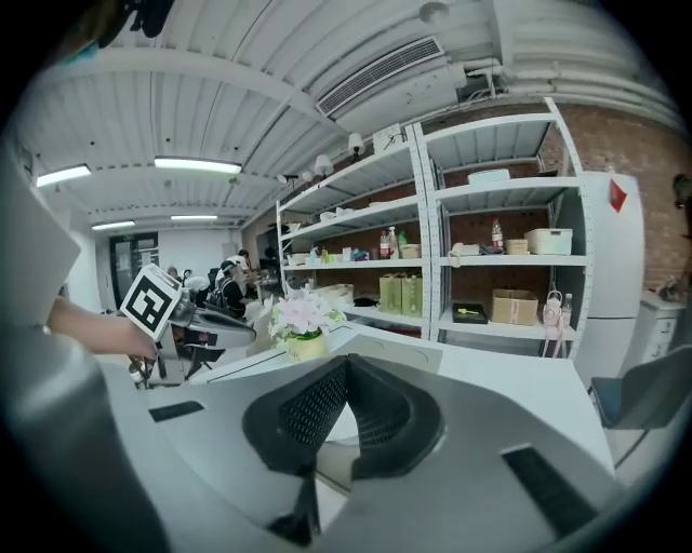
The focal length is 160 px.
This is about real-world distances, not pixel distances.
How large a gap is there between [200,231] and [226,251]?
3.751 ft

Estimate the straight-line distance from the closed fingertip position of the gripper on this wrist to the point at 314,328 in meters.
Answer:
0.28

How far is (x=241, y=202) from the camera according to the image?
3835 millimetres

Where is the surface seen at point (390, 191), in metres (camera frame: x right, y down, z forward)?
(0.500, -0.969, 1.712)

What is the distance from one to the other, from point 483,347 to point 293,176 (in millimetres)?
2989

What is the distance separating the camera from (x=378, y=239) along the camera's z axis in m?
1.90

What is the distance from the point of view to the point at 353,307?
1533 millimetres

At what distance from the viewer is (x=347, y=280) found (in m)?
2.29

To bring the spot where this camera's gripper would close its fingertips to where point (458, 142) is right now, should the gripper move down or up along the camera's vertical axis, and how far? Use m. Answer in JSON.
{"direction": "up", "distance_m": 1.008}

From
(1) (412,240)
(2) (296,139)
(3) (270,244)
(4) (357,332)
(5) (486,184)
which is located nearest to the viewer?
(4) (357,332)

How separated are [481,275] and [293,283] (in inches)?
80.50

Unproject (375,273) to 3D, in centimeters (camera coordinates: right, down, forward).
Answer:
(35.2, -3.0, 198.5)

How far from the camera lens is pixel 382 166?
1.26m

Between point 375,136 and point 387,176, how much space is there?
41.5cm

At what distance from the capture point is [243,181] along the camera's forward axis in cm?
267.1

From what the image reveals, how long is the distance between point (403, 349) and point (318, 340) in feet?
0.71

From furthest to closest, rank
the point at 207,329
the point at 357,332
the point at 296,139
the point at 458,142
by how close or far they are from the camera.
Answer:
the point at 296,139 → the point at 458,142 → the point at 357,332 → the point at 207,329

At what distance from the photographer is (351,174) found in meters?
1.37

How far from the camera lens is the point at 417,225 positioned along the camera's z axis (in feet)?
5.12

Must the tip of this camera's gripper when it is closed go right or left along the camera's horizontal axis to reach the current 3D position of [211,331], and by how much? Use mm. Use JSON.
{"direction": "left", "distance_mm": 179}

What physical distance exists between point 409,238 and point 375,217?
1.598 ft

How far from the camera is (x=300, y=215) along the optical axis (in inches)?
106.27

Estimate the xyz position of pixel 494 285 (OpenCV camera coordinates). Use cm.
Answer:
(133.7, 8.6, 118.2)

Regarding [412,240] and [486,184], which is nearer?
[486,184]

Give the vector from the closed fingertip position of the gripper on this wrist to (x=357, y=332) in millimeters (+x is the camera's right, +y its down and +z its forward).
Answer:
(45, 158, 487)

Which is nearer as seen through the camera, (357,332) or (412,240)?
(357,332)

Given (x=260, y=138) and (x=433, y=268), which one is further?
(x=260, y=138)
